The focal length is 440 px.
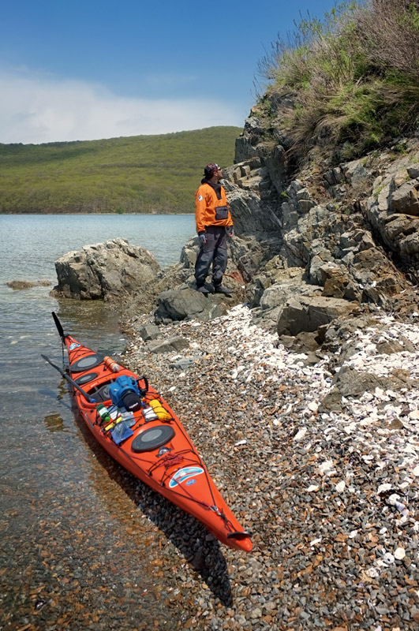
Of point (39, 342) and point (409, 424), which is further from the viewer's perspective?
point (39, 342)

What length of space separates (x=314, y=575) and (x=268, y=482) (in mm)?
1365

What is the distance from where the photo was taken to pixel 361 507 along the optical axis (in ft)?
14.4

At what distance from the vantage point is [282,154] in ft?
42.7

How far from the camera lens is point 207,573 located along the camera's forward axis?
437cm

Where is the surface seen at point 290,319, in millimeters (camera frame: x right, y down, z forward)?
(1581, 84, 8484)

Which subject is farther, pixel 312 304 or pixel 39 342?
pixel 39 342

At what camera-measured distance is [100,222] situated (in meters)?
73.3

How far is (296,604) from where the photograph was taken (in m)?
3.76

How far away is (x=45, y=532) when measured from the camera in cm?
516

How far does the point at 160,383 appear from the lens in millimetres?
8984

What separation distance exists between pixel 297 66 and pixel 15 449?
44.0ft

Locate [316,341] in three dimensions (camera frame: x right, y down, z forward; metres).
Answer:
(1.94, 0.48, 7.89)

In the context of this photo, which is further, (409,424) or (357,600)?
(409,424)

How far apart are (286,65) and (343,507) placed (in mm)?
14434

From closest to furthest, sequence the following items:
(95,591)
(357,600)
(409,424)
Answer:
1. (357,600)
2. (95,591)
3. (409,424)

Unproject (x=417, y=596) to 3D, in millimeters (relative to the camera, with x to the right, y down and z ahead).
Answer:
(1656, 2245, 3480)

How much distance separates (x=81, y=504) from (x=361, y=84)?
11748 mm

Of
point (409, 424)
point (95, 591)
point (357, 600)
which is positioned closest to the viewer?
point (357, 600)

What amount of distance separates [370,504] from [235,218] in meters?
11.6

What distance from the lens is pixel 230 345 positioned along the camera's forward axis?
9.50 metres

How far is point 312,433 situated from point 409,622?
2.49m

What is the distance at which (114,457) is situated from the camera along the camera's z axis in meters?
6.57
